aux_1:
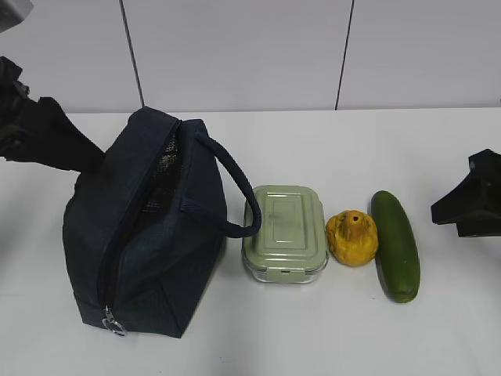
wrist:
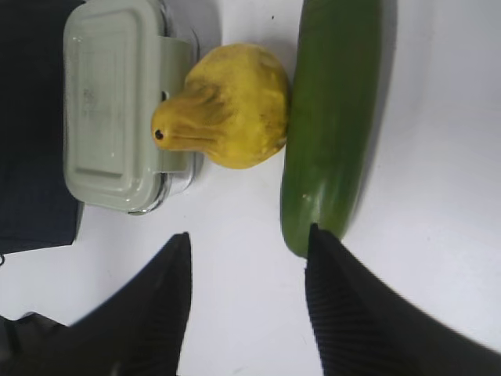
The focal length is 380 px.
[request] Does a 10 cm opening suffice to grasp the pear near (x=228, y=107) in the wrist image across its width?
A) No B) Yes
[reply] B
